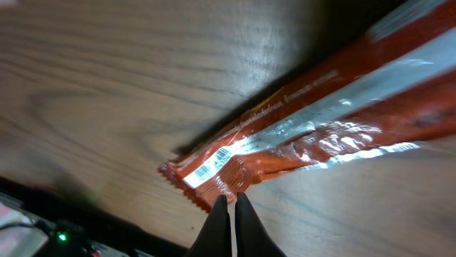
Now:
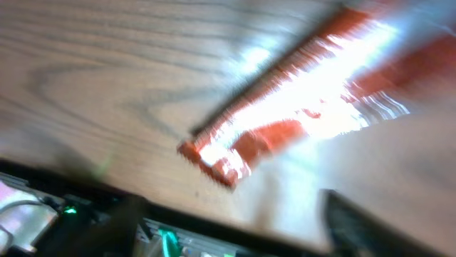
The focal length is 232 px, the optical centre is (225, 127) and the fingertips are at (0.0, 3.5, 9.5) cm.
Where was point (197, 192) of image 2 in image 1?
[193, 227]
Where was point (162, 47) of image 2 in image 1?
[156, 77]
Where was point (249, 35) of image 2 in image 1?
[244, 68]
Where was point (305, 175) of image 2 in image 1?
[307, 217]
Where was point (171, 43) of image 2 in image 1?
[165, 73]
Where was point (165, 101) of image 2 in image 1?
[159, 131]
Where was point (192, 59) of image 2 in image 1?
[186, 91]
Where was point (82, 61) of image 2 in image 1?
[78, 88]
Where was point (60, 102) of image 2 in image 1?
[57, 126]
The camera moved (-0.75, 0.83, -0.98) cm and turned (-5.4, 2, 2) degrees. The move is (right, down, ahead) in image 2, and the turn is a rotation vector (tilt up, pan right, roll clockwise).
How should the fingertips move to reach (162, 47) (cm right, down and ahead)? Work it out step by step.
In image 1: (156, 77)
Lens distortion: small
With the camera's turn undone = (156, 77) rotated by (5.4, -2, -2) degrees = (143, 56)
Disparity in x = 143 - 162 = -19 px
Pixels from centre = 143 - 225 = -82 px
Depth = (focal length * move right - pixels from centre * move ahead) / disparity = (232 * (-0.75) - (-82) * (-0.98)) / (-19) = (-174 - 80.36) / (-19) = -254.36 / (-19) = 13.4 cm
Right of the camera = (x - centre x) * depth / focal length = (162 - 225) * 13.4 / 232 = -3.6 cm
Down from the camera = (y - centre y) * depth / focal length = (47 - 127) * 13.4 / 232 = -4.6 cm
From the fingertips = (right, down, depth) - fingertips = (-3.6, -4.6, 13.4) - (0.0, 3.5, 9.5) = (-3.6, -8.1, 3.9) cm
Between the fingers? no
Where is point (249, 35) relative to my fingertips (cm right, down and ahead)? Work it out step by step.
In image 1: (244, 68)
Lens distortion: small
With the camera's turn undone = (244, 68) rotated by (5.4, -2, -2) degrees = (234, 44)
Disparity in x = 234 - 249 = -15 px
Pixels from centre = 234 - 225 = 9 px
Depth = (focal length * move right - pixels from centre * move ahead) / disparity = (232 * (-0.75) - 9 * (-0.98)) / (-15) = (-174 - (-8.82)) / (-15) = -165.18 / (-15) = 11.0 cm
Right of the camera = (x - centre x) * depth / focal length = (249 - 225) * 11.0 / 232 = 1.1 cm
Down from the camera = (y - centre y) * depth / focal length = (35 - 127) * 11.0 / 232 = -4.4 cm
From the fingertips = (right, down, depth) - fingertips = (1.1, -4.4, 11.0) - (0.0, 3.5, 9.5) = (1.1, -7.9, 1.5) cm
Between the fingers? no
